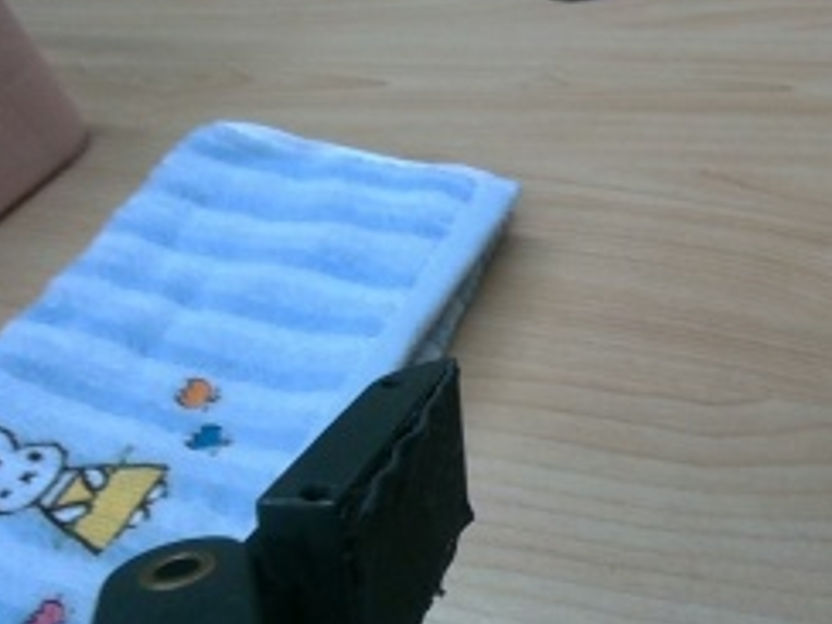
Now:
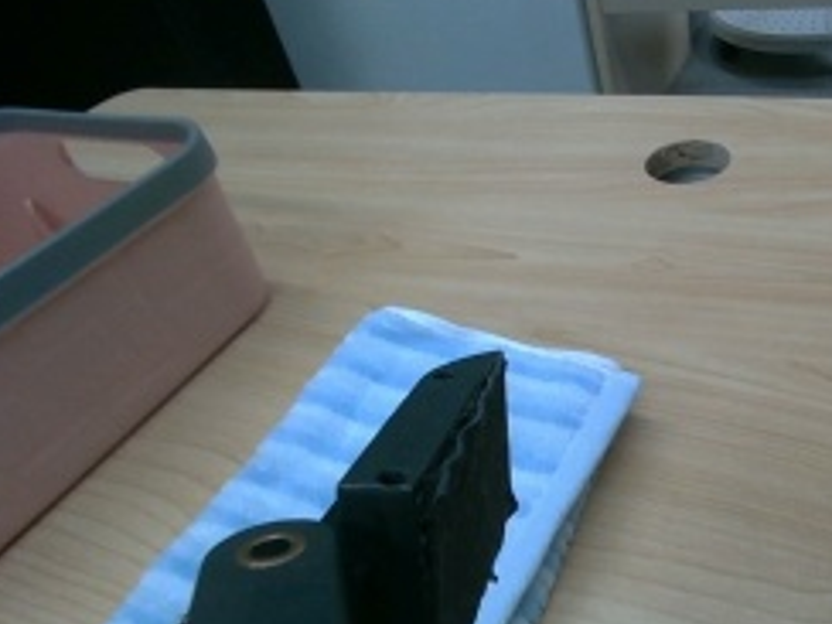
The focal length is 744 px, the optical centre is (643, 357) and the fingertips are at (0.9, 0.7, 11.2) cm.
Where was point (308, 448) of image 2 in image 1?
[113, 281]
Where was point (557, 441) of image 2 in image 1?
[417, 251]
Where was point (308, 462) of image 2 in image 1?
[113, 296]
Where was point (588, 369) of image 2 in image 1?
[456, 176]
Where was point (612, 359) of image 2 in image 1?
[489, 171]
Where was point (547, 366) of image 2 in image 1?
[407, 175]
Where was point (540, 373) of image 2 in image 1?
[398, 182]
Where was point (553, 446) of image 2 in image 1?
[412, 257]
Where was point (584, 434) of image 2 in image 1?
[451, 243]
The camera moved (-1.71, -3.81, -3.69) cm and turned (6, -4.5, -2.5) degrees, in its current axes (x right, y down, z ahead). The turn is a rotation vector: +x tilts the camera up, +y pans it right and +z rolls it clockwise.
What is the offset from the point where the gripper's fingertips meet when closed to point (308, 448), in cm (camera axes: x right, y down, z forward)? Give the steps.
Match in image 1: (113, 281)
Lens distortion: small
With the camera's turn undone = (113, 281) rotated by (-6, 4.5, 2.5) degrees = (201, 341)
Disparity in x = 201 − 308 = -107 px
Pixels from centre = 201 − 643 = -442 px
Depth = (focal length × move right − pixels from centre × move ahead) ÷ disparity = (744 × (-1.71) − (-442) × (-3.69)) ÷ (-107) = (-1272.24 − 1630.98) ÷ (-107) = -2903.22 ÷ (-107) = 27.1 cm
Right of the camera = (x − centre x) × depth ÷ focal length = (308 − 643) × 27.1 ÷ 744 = -12.2 cm
Down from the camera = (y − centre y) × depth ÷ focal length = (448 − 357) × 27.1 ÷ 744 = 3.3 cm
Offset = (right, down, depth) − fingertips = (-12.2, 3.3, 27.1) − (0.9, 0.7, 11.2) = (-13.1, 2.6, 15.9) cm
Between the fingers? no
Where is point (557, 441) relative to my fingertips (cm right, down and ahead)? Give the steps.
Match in image 1: (417, 251)
Lens distortion: small
With the camera's turn undone = (417, 251) rotated by (-6, 4.5, 2.5) degrees = (484, 323)
Disparity in y = 323 − 441 = -118 px
Pixels from centre = 323 − 357 = -34 px
Depth = (focal length × move down − pixels from centre × move ahead) ÷ disparity = (744 × (-3.81) − (-34) × (-3.69)) ÷ (-118) = (-2834.64 − 125.46) ÷ (-118) = -2960.1 ÷ (-118) = 25.1 cm
Right of the camera = (x − centre x) × depth ÷ focal length = (557 − 643) × 25.1 ÷ 744 = -2.9 cm
Down from the camera = (y − centre y) × depth ÷ focal length = (441 − 357) × 25.1 ÷ 744 = 2.8 cm
Offset = (right, down, depth) − fingertips = (-2.9, 2.8, 25.1) − (0.9, 0.7, 11.2) = (-3.8, 2.1, 13.9) cm
Between the fingers? no
